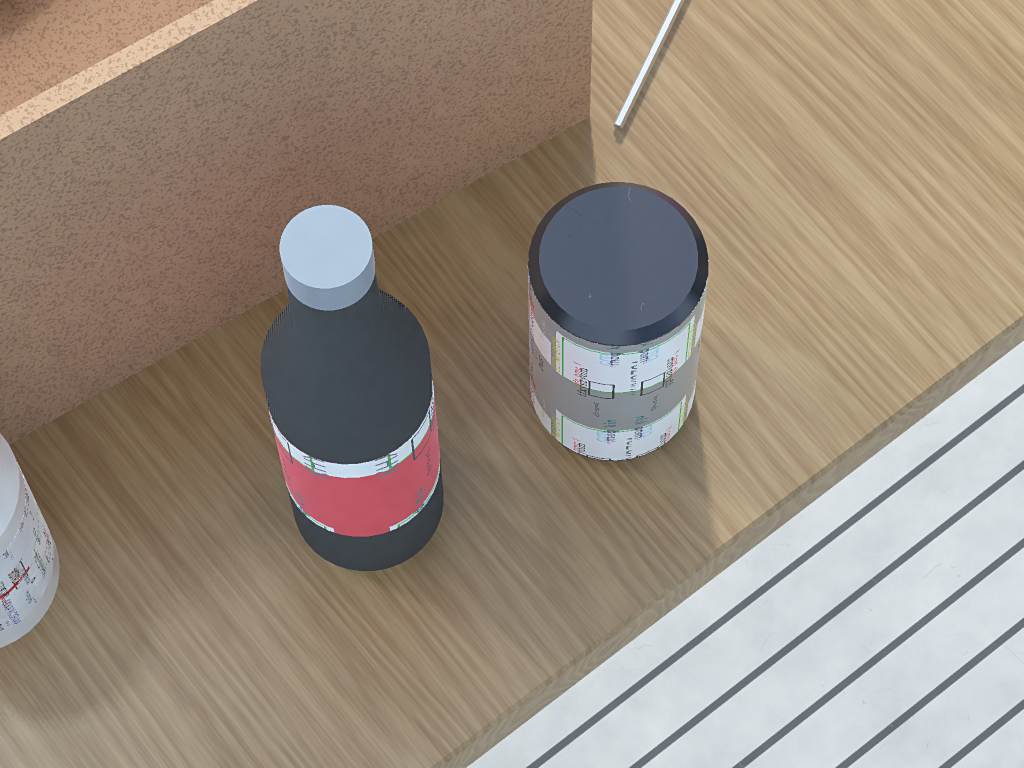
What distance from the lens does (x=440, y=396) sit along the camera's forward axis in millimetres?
1162

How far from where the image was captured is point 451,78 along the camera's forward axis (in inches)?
43.72

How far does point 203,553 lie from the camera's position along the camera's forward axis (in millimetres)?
1137

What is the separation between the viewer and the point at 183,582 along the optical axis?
1.132 metres

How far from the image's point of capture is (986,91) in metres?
1.213

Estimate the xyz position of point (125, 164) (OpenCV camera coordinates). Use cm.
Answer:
(-13.7, -7.8, 102.3)

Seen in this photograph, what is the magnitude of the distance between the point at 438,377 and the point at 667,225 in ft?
0.494

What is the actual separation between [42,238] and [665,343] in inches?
8.96

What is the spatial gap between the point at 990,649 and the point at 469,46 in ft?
3.133

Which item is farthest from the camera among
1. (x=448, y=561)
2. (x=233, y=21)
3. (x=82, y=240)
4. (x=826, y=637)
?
(x=826, y=637)

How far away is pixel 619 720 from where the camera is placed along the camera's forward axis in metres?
1.920

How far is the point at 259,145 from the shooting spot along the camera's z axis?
1.067m

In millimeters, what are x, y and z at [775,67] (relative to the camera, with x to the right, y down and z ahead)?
(111, -134, 1219)

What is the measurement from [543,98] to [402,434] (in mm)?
207

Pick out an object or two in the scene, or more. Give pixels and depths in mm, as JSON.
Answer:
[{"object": "bottle", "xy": [351, 400], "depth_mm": 992}]

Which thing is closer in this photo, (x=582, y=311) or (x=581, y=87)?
(x=582, y=311)

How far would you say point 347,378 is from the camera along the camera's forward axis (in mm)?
983

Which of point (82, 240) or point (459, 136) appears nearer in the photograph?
point (82, 240)
